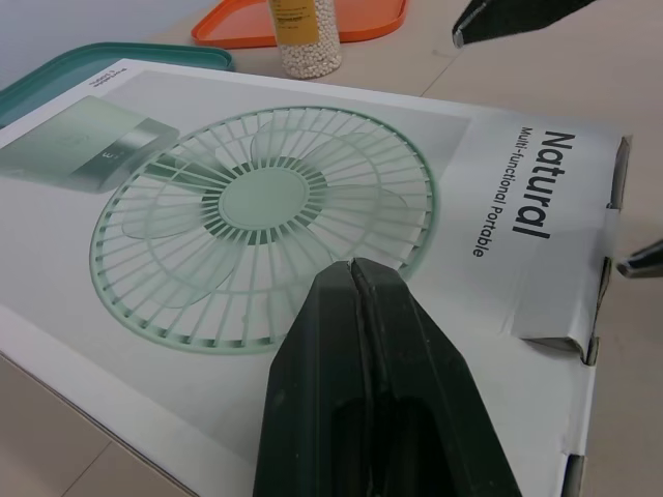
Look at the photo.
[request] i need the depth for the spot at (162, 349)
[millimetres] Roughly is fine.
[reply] 99
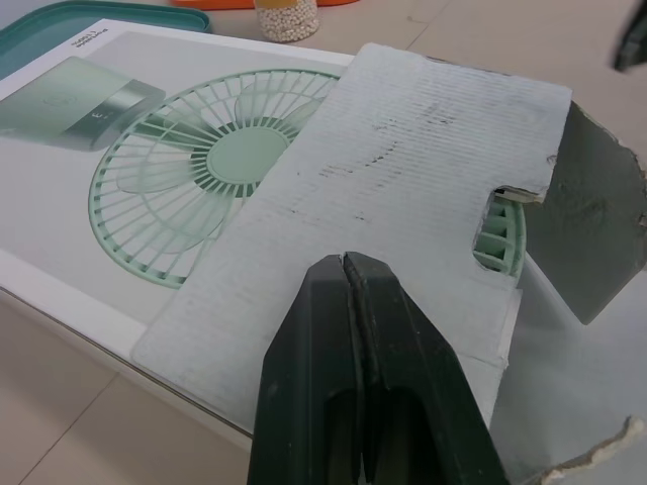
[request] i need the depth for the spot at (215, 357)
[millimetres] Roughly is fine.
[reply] 93
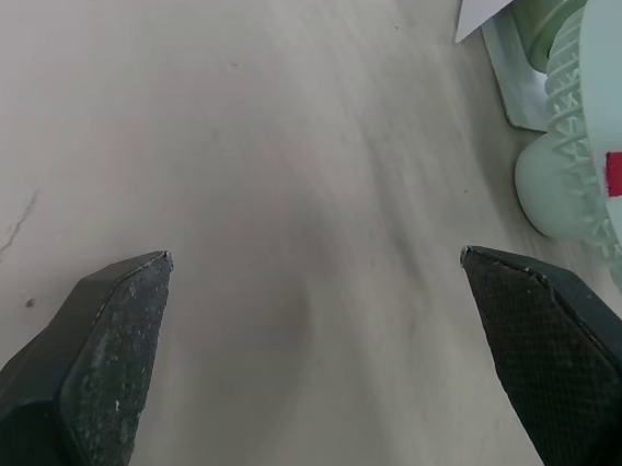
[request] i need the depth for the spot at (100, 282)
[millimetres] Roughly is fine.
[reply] 72
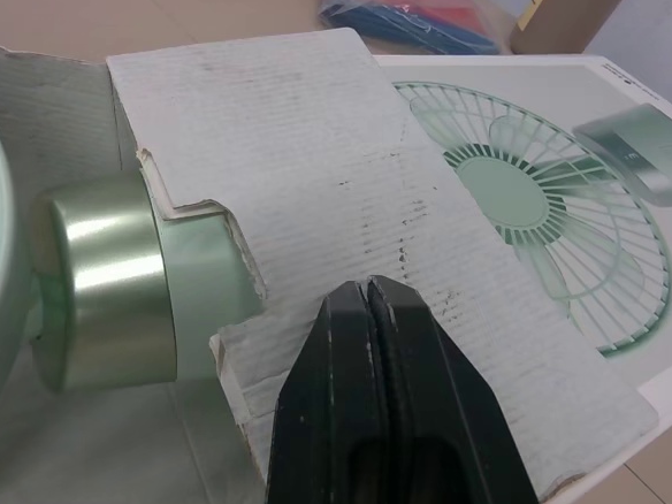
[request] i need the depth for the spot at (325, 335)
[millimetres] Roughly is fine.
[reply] 73
